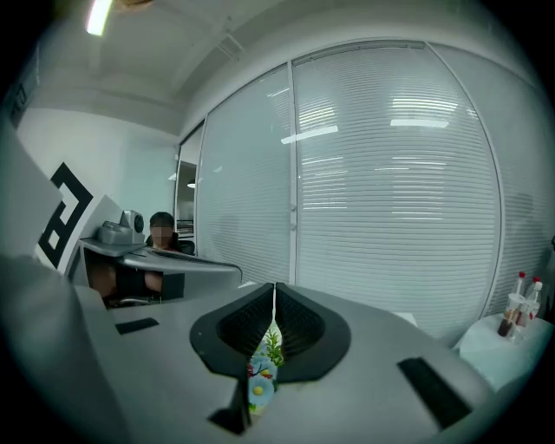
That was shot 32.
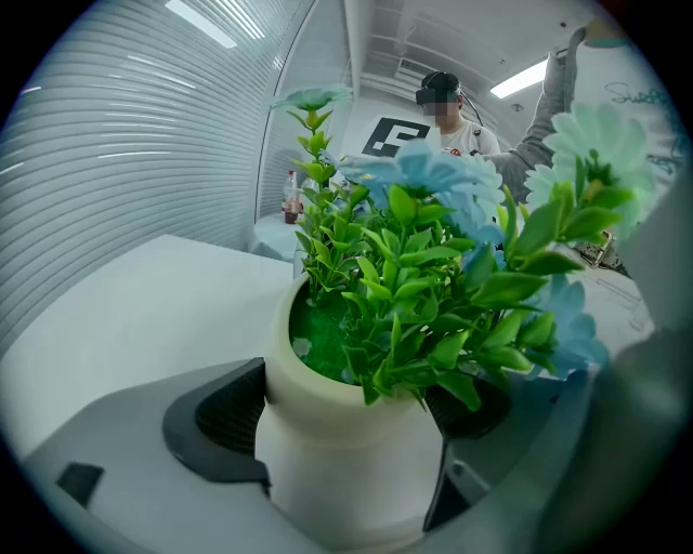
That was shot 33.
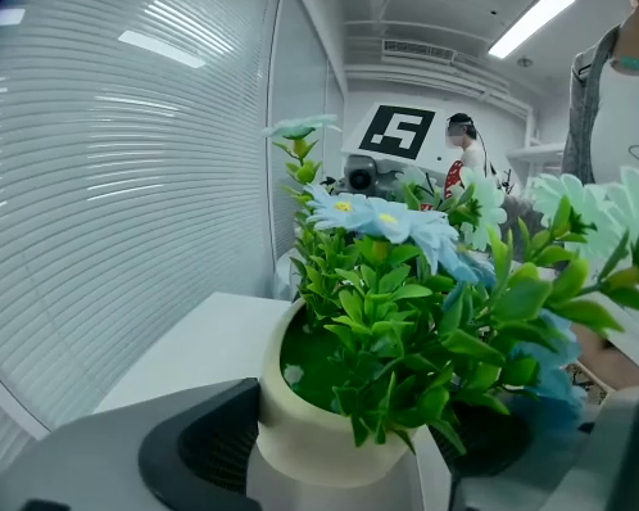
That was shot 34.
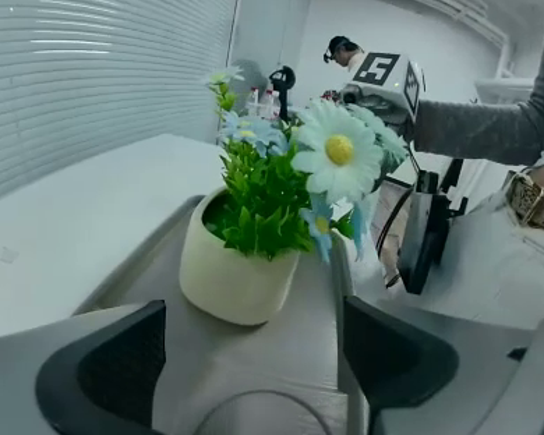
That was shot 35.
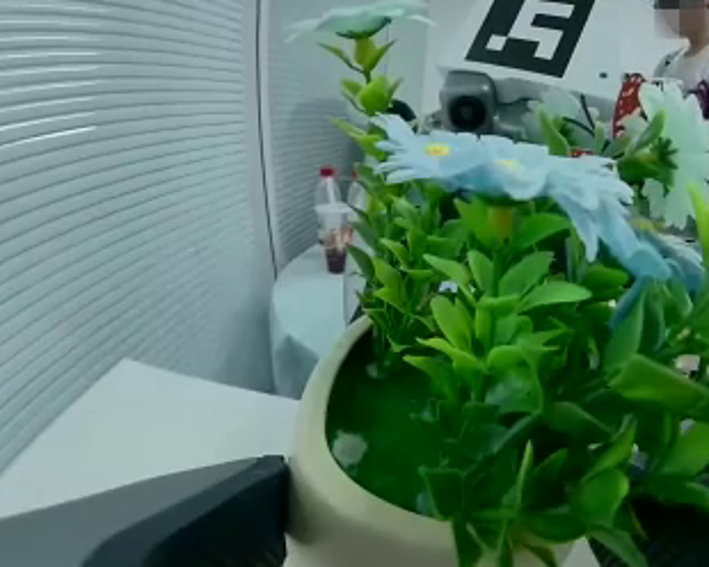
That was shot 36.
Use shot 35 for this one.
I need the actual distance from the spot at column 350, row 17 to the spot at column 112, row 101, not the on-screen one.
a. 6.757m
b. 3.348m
b.
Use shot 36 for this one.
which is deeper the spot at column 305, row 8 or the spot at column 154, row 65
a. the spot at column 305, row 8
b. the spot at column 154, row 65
a.
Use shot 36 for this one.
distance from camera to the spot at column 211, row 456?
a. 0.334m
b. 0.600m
a.
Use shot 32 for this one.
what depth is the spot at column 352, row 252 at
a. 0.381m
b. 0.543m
b.
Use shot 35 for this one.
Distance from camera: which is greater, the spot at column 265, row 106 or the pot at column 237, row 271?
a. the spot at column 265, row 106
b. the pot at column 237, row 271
a.
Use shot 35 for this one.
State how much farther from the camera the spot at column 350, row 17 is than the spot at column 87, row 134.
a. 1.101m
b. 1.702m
b.
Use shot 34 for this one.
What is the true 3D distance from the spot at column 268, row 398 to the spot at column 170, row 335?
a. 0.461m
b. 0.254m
a.
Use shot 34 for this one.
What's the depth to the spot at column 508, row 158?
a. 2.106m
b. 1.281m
a.
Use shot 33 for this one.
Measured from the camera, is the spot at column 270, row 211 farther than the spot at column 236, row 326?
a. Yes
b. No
a.
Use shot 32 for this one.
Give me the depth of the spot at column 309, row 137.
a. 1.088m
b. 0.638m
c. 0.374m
b.
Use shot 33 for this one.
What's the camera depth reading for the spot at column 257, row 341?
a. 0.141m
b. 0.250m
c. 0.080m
a.
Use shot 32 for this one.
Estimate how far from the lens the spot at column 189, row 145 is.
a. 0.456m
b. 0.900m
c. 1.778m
c.
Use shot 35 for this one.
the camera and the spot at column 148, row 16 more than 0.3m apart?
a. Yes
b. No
a.
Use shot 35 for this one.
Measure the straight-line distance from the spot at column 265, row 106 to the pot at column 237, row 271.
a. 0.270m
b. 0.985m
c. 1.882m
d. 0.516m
b.
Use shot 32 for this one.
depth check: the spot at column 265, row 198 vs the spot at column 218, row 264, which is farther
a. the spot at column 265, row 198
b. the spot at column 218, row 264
a.
